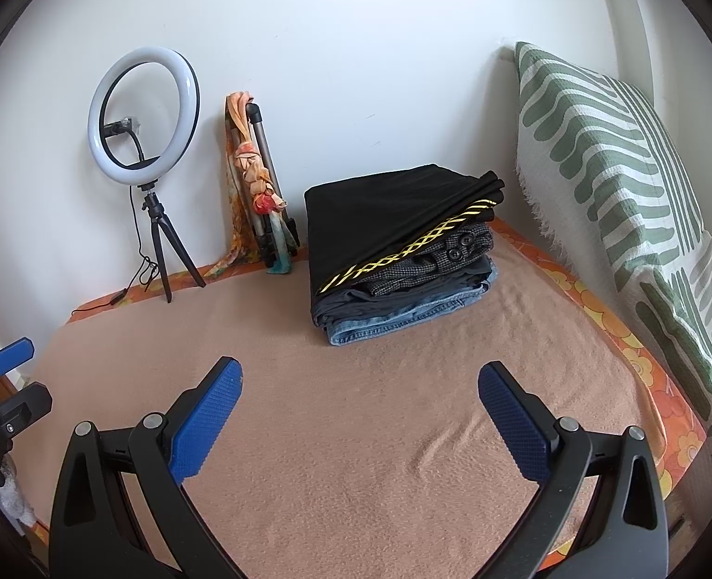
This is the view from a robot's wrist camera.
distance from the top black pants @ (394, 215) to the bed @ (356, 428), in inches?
about 9.4 inches
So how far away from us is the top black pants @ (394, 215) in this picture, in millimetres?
about 327 millimetres
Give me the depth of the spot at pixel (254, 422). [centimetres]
about 26.5 centimetres
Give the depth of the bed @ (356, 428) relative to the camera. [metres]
about 0.253 metres
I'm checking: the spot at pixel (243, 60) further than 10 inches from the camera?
yes
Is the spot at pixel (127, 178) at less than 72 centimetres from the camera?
yes
